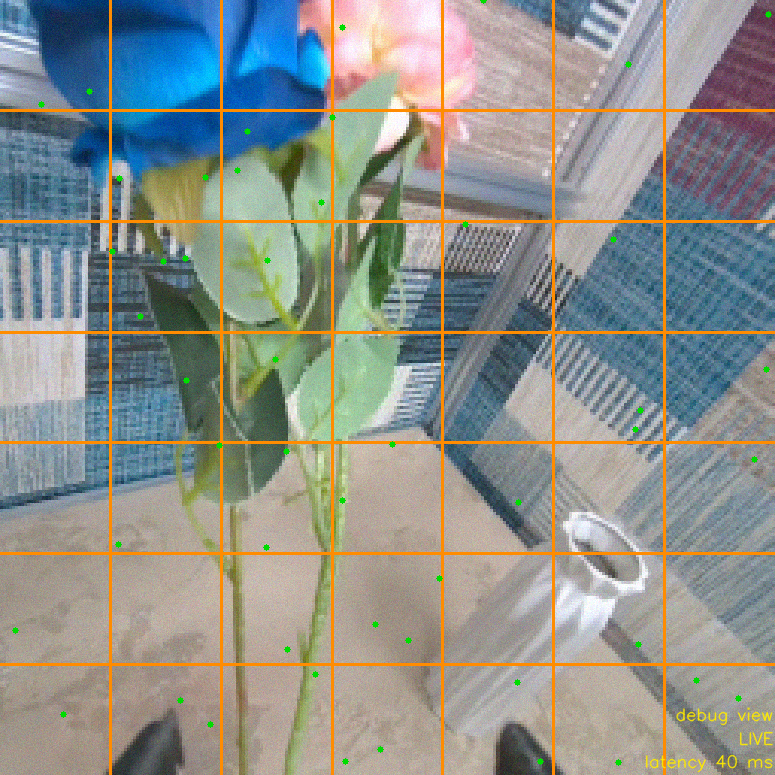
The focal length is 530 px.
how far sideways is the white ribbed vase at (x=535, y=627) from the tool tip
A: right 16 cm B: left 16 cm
A: right 16 cm
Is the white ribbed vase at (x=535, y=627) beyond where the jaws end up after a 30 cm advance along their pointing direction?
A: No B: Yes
A: No
